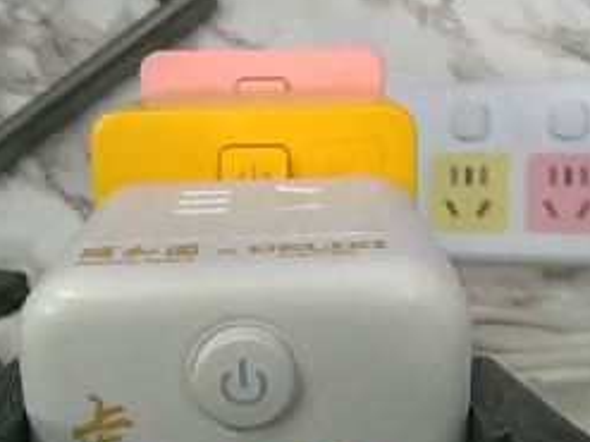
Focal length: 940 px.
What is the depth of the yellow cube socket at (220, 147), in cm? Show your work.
Real size ≈ 5.7 cm
Edges: (91, 150), (414, 145)
Size in the image = √((414 − 91)² + (150 − 145)²) = 323 px
Distance = focal length × real size ÷ size in the image = 940 × 5.7 ÷ 323 = 16.6 cm
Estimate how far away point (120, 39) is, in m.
0.483
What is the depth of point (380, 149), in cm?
16.4
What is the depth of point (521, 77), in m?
0.445
